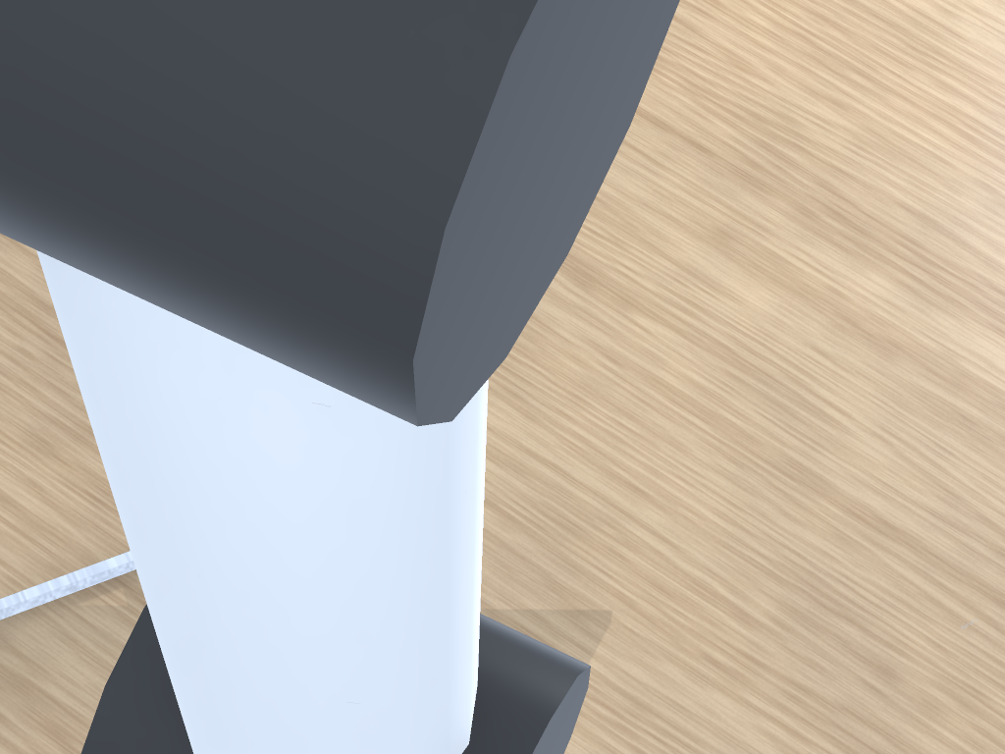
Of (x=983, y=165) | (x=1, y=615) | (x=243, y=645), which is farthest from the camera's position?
(x=983, y=165)

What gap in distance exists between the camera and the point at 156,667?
505 millimetres

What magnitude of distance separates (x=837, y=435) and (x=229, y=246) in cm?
54.6

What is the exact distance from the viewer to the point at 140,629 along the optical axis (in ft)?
1.664

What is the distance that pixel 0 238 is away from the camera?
78.3 centimetres

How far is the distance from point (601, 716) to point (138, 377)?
0.421 meters

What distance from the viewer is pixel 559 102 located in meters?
0.256

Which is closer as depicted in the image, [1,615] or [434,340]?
[434,340]

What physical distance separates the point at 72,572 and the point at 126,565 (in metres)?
0.015

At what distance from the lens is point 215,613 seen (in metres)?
0.383

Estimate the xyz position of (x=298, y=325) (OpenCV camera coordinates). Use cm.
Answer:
(-1.9, -0.5, 24.9)

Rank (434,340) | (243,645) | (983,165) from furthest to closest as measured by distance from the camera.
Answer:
(983,165), (243,645), (434,340)

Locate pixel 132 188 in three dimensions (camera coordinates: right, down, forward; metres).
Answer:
(-0.035, -0.018, 0.245)

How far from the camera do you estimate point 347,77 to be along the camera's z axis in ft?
0.759

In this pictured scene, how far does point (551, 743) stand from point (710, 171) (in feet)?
1.105

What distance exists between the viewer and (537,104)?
9.69 inches

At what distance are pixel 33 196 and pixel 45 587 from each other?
472 mm

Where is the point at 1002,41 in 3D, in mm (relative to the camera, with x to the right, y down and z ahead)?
(166, -111, 873)

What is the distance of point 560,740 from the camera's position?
542 mm

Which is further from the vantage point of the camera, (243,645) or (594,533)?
(594,533)

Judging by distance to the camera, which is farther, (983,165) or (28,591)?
(983,165)

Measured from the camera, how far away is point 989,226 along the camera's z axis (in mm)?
827

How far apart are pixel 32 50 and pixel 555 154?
0.055 meters
